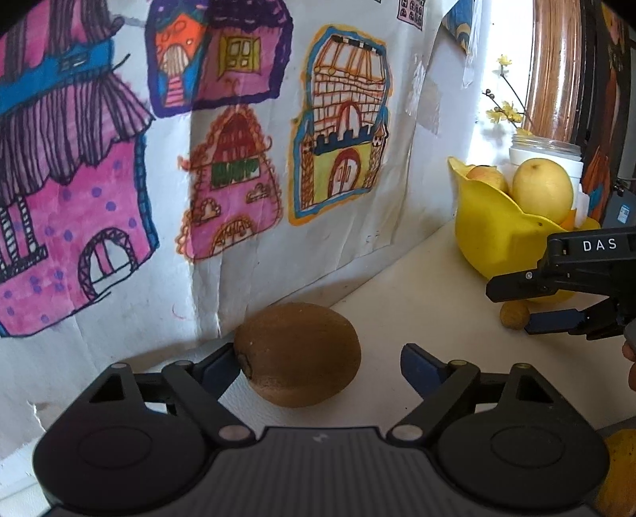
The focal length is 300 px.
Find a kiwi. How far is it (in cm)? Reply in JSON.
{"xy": [299, 354], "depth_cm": 12.7}
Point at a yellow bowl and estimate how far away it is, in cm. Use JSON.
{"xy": [500, 239], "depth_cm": 22.3}
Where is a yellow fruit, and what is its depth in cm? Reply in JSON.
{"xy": [541, 185], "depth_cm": 16.4}
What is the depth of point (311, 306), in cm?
14.8
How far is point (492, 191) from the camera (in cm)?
20.9
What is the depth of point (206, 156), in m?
0.090
